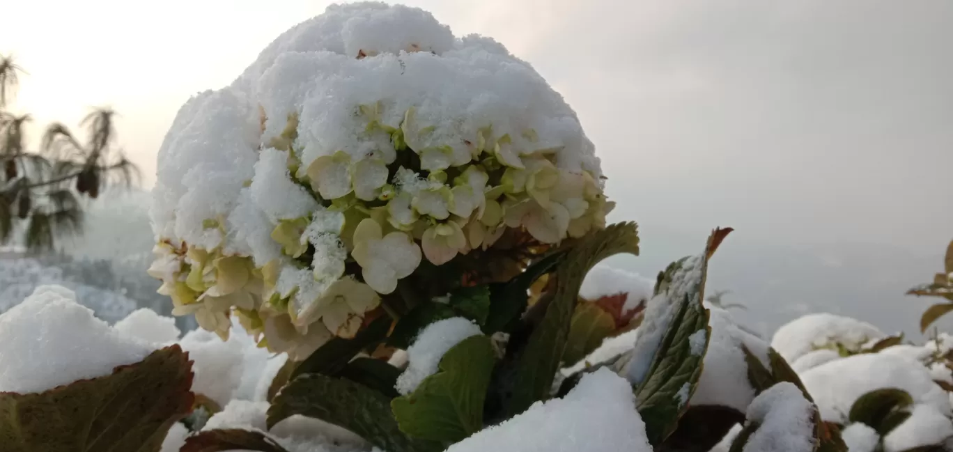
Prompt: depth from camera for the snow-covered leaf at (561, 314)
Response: I'd estimate 288 millimeters.

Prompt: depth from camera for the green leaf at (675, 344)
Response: I'd estimate 265 millimeters.

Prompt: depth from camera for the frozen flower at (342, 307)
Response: I'd estimate 271 millimeters.

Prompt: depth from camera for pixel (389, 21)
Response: I'd estimate 305 millimeters.

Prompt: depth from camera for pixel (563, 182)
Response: I'd estimate 283 millimeters.

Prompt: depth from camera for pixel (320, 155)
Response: I'd estimate 261 millimeters.

